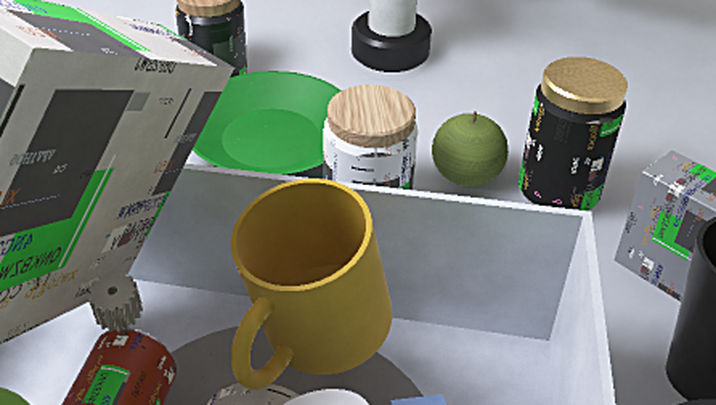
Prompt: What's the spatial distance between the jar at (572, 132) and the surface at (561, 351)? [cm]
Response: approx. 17.5 cm

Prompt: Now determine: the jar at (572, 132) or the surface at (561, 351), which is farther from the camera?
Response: the jar at (572, 132)

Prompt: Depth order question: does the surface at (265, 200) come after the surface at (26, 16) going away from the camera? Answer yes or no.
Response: yes

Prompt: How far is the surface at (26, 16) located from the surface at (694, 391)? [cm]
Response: approx. 46.0 cm

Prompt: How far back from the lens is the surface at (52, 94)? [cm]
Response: approx. 31.4 cm

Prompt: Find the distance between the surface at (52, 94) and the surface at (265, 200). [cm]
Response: approx. 17.2 cm

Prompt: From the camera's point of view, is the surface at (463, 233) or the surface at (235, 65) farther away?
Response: the surface at (235, 65)

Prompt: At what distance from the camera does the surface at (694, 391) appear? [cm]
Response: approx. 55.0 cm

